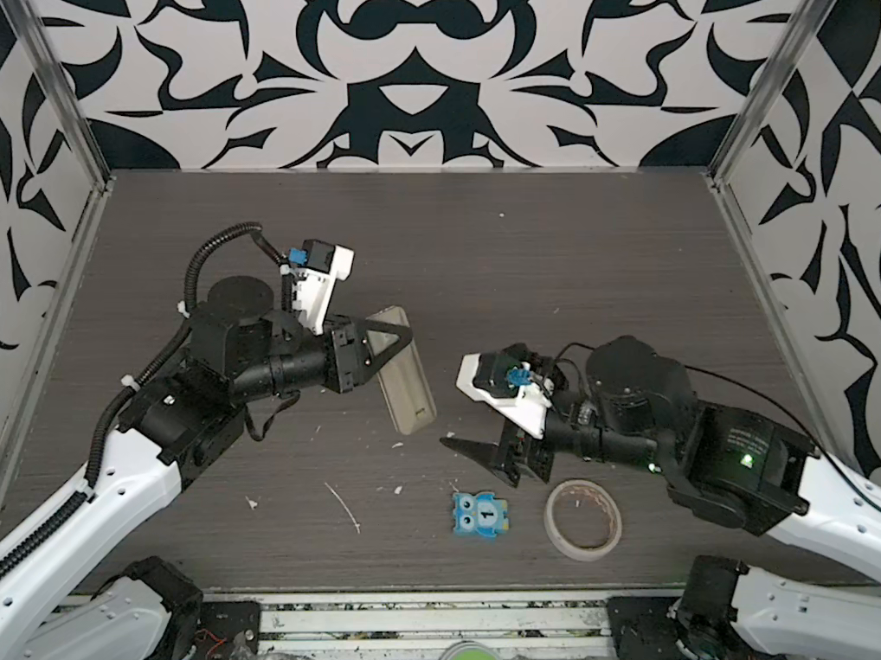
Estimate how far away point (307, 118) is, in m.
1.175
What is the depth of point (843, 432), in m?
0.958
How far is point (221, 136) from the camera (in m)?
1.204
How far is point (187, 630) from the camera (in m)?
0.670
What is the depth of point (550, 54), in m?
1.093
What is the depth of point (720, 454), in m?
0.493
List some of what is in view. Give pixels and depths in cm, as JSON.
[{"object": "blue owl figure", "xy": [485, 513], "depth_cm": 82.8}]
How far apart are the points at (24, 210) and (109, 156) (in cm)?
24.8
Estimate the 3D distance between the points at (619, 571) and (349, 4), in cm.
86.7
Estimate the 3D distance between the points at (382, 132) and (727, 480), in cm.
85.7
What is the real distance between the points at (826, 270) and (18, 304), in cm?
123.5
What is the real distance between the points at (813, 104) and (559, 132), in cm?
39.8
